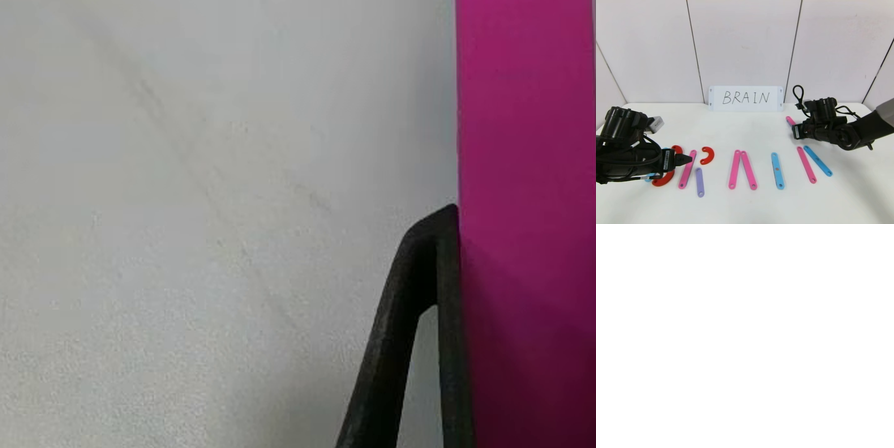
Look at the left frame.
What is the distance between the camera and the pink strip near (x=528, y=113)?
11.5 centimeters
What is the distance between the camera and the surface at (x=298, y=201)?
13.4 centimeters
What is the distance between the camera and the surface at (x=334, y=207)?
13.2 centimeters
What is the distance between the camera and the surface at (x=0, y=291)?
14.0 centimeters
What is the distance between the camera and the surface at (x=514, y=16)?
11.8 centimeters
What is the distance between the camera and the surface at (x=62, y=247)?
14.0 centimeters
